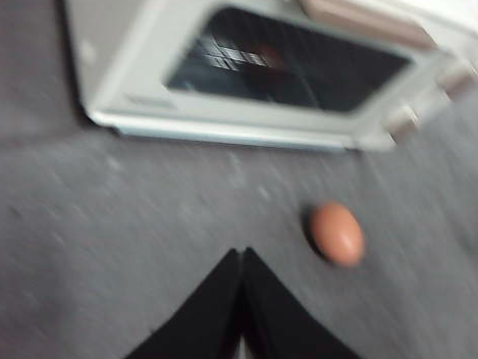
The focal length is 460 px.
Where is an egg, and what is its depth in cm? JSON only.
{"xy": [335, 234], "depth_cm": 42.4}
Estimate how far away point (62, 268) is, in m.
0.30
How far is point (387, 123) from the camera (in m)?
0.51
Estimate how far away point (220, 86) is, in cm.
37.0
